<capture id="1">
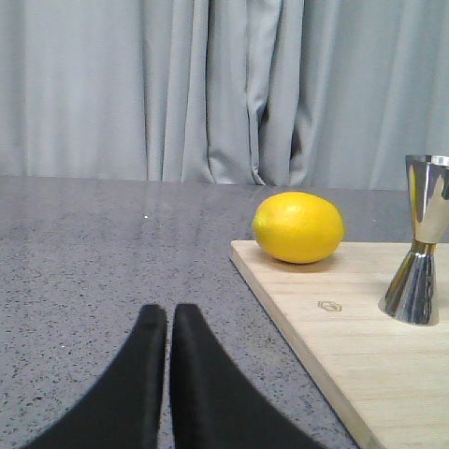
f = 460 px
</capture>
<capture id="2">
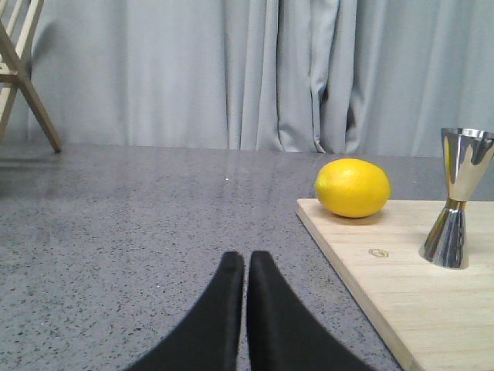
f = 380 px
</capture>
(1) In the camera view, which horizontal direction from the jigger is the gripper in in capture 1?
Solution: left
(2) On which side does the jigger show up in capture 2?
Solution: right
